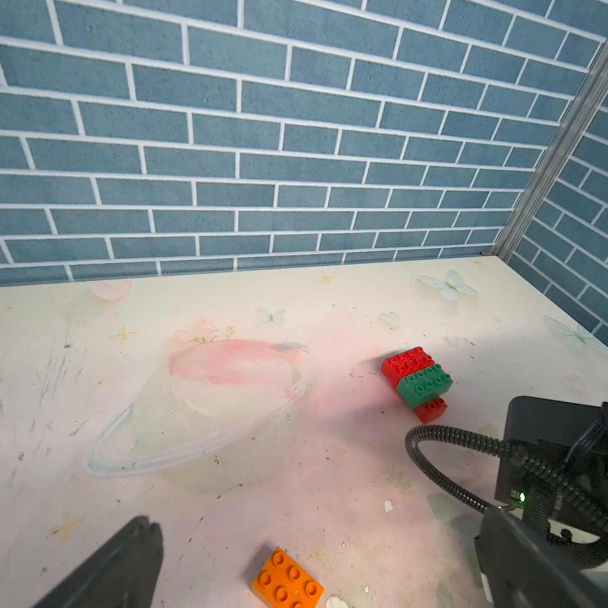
(1) Seen from the reverse side of a transparent slide of this photo, which side of the orange brick at (x=285, y=585) is the red studded plastic brick at (x=413, y=359) on: right or left?
Solution: left
(2) Suppose something hits the orange brick at (x=285, y=585) on the side next to the red studded plastic brick at (x=413, y=359). Does the orange brick at (x=285, y=585) move right or left in the image?
Solution: left
(3) Relative to the red studded plastic brick at (x=413, y=359), does the orange brick at (x=285, y=585) belong to the background or the foreground of the shot?
Solution: the foreground
(4) If the photo were read like a map with north at the top, which of the red studded plastic brick at (x=413, y=359) or the orange brick at (x=285, y=585) would be further south?
Solution: the orange brick
(5) If this photo were flipped upside down, would the orange brick at (x=285, y=585) appear below the red studded plastic brick at (x=413, y=359)?
Solution: no
